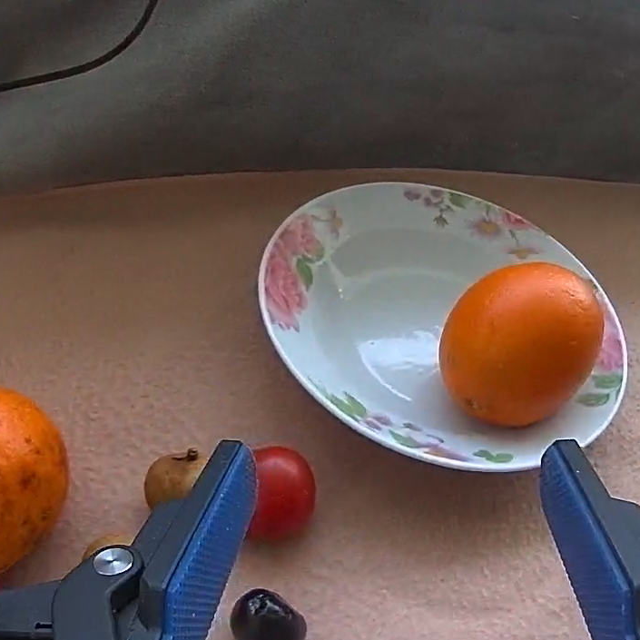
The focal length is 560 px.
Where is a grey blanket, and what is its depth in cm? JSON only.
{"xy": [330, 24], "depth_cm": 25.7}
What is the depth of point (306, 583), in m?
0.178
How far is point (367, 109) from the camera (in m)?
0.304
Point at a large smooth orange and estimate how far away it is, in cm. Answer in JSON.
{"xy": [523, 335], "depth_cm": 21.5}
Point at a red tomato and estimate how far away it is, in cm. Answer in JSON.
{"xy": [285, 478], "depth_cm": 18.2}
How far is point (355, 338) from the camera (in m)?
0.258
